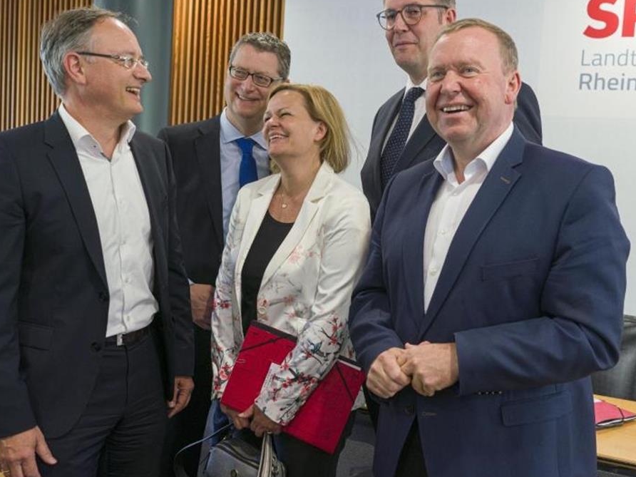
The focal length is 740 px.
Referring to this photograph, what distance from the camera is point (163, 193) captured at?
251 cm

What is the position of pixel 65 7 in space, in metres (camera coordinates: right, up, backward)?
(-2.88, 2.64, -8.34)

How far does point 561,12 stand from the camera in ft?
15.8

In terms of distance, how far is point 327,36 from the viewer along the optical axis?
5.75m

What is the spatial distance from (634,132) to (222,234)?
2993 millimetres

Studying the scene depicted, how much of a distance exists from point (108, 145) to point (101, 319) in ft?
1.87

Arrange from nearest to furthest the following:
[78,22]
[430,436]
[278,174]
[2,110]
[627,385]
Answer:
[430,436]
[78,22]
[278,174]
[627,385]
[2,110]

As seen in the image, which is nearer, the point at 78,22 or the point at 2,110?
the point at 78,22

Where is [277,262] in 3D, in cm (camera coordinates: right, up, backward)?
(-14, -8, -255)

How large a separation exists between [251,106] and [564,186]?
5.12 ft

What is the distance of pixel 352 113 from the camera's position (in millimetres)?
5651

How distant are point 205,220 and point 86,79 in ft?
2.79

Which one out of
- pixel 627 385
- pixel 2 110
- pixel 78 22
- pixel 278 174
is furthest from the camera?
pixel 2 110

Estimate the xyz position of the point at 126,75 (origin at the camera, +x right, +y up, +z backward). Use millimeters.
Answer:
(-612, 519, -2341)

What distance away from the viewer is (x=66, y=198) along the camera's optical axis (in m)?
2.16

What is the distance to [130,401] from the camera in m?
2.34

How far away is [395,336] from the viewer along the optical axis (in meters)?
1.96

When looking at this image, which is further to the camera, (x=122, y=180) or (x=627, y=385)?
(x=627, y=385)

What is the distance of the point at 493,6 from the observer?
5.08m

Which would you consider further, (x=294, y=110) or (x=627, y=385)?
(x=627, y=385)

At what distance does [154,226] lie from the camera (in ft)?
7.89

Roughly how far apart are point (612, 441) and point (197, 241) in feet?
5.71

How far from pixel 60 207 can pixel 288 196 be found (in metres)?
0.87
